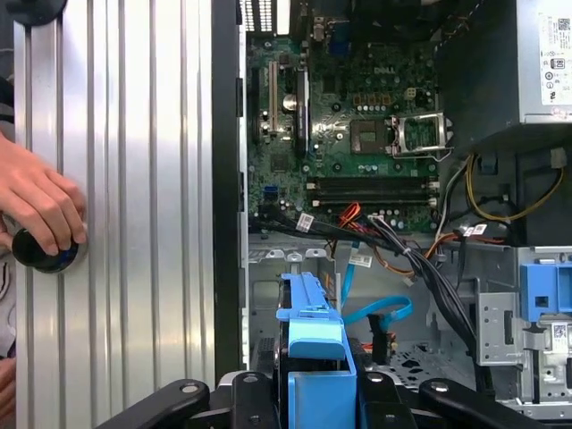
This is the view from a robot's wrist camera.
<question>How far away does the point at (205, 159) sit from the point where this was shot in centimeters?</question>
<answer>45.5 cm</answer>
<question>What distance separates the point at (483, 197) from the camera in centimeters?</question>
<answer>44.9 cm</answer>
<question>camera to the point at (548, 25) distance pls
Answer in centimeters.</question>
<answer>30.4 cm</answer>
<question>which is deeper the point at (128, 138) or the point at (566, 318)</question>
<answer>The point at (128, 138)</answer>
<question>depth from camera for the point at (561, 298)
Answer in centimeters.</question>
<answer>28.7 cm</answer>
